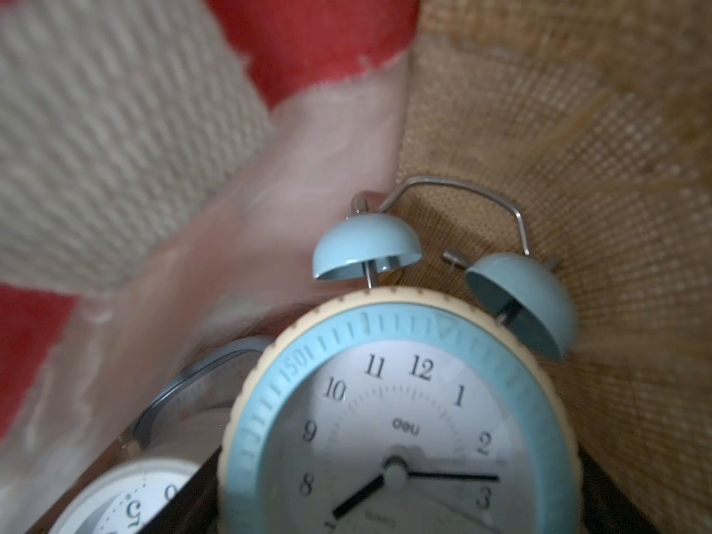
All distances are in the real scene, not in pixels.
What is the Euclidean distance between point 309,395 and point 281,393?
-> 0.3 in
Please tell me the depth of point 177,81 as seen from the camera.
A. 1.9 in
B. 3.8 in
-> A
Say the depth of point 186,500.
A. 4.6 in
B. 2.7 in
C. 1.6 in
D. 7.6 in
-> B
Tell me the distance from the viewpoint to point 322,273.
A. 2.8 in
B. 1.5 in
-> A
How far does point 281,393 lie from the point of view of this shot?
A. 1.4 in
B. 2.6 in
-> B
